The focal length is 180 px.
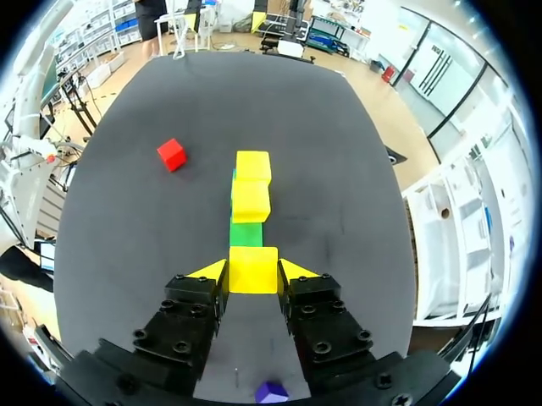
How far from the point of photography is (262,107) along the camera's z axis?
316 mm

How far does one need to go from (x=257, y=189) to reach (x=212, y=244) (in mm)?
103

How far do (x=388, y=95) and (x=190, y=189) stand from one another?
11.747ft

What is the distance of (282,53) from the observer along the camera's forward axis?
1.749m

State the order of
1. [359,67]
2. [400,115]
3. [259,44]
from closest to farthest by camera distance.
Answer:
[400,115], [259,44], [359,67]

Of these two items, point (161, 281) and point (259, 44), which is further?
point (259, 44)

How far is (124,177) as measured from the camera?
0.733 feet

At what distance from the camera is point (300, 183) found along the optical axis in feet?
0.844

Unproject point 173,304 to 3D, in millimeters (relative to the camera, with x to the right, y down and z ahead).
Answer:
(-40, 48, 64)

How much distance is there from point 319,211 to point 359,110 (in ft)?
1.090

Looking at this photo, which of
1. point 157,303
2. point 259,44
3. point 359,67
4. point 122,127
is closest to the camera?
point 157,303

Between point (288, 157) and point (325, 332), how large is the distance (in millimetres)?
251

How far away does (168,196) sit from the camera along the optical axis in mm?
223

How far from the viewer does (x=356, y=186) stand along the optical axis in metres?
0.271

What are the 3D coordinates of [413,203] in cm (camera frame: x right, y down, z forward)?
(128.1, 4.8, 109.3)

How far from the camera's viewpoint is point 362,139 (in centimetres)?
32.6

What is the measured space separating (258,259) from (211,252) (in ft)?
0.356

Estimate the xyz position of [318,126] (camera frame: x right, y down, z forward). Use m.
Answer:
(0.113, -0.139, 0.317)

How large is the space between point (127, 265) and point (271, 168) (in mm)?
248

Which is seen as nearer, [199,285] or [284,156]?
[199,285]

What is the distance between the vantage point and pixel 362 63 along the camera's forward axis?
8.848ft

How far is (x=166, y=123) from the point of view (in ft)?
0.901

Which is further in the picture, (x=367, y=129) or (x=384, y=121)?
(x=384, y=121)
